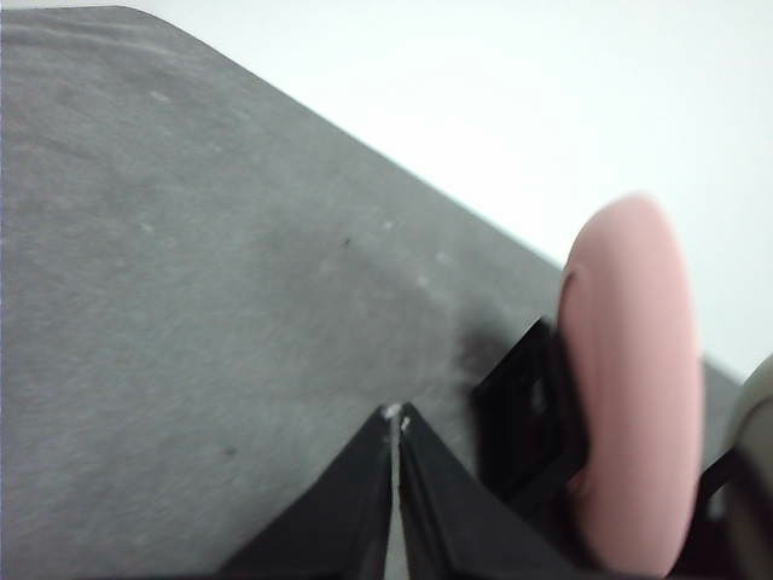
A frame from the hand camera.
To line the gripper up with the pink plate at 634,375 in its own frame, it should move 9.7 cm to the right and 4.0 cm down.
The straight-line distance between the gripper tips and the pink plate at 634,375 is 14.1 cm.
